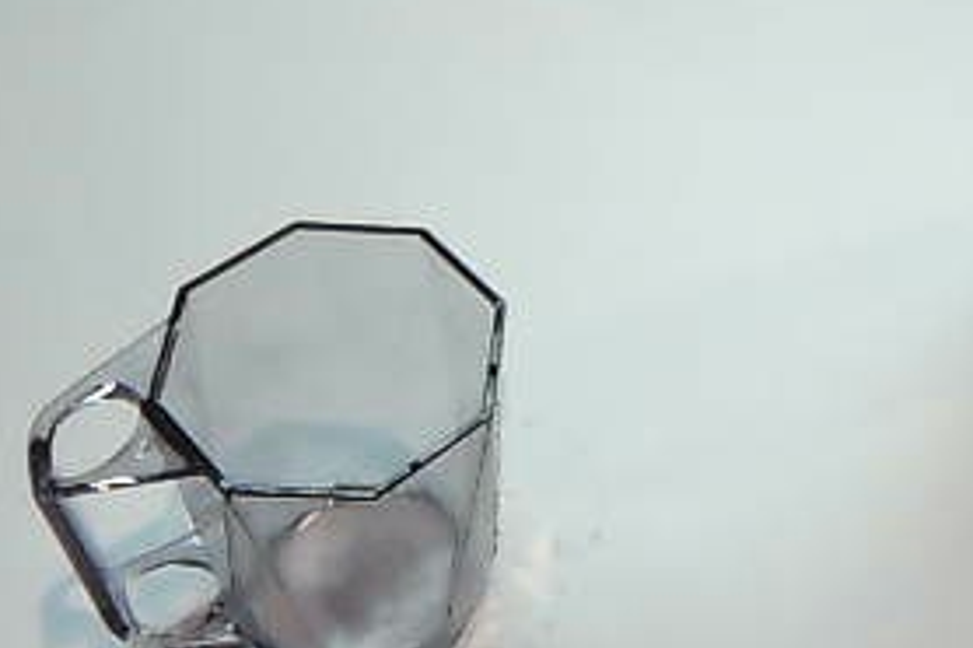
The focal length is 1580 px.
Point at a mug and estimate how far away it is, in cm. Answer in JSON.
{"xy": [281, 380], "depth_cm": 40.9}
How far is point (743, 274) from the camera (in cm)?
51.8
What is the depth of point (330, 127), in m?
0.556
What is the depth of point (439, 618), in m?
0.402
